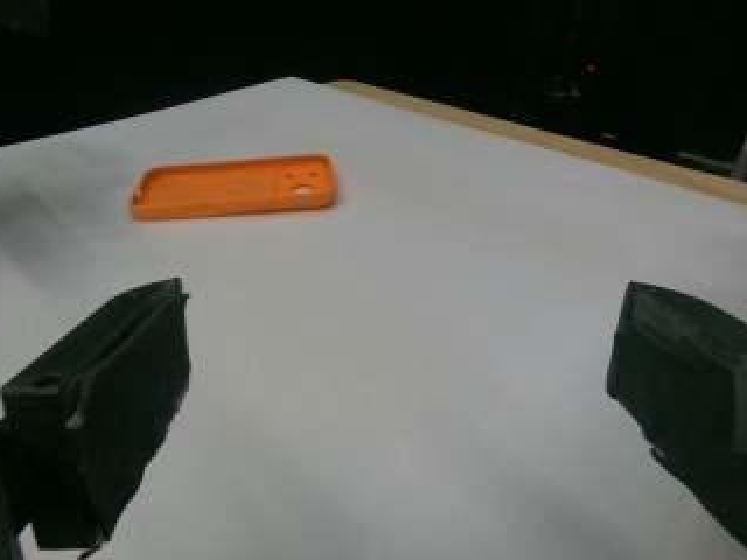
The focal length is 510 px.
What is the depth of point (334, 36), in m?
1.555
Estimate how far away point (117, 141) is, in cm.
50.1
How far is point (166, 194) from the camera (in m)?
0.398
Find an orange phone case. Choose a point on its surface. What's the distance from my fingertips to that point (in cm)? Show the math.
Where the fingertips would meet: at (387, 308), depth: about 11.2 cm
Orange phone case: at (269, 183), depth: about 40.8 cm
Forward = object depth - fingertip depth = 40.8 - 11.2 = 29.6 cm
Right of the fingertips: about -7.1 cm
Down from the fingertips: about -8.3 cm
Distance = sqrt(forward^2 + right^2 + down^2) = sqrt(29.6^2 + (-7.1)^2 + (-8.3)^2) = 31.6 cm
